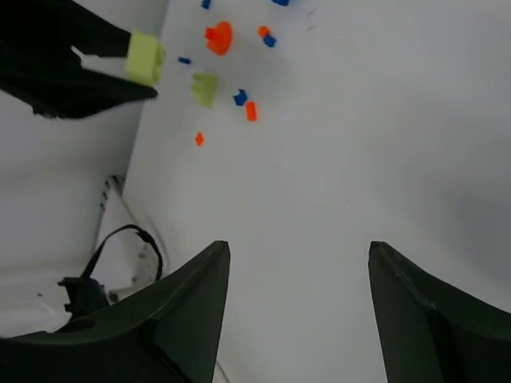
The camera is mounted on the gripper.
**Question:** Please estimate the fingertips' distance from the pale yellow-green lego at 145,57. I need it in inches. Leave out the unit.
**Answer:** 8.7

**Question:** How much more must the gripper move forward for its fingers to be level with the tiny blue brick at 241,98? I need it in inches. Leave out the unit.
**Answer:** 13.9

**Question:** In which lateral direction, left or right, does the tiny blue brick at 241,98 sit relative to the gripper?
**Answer:** left

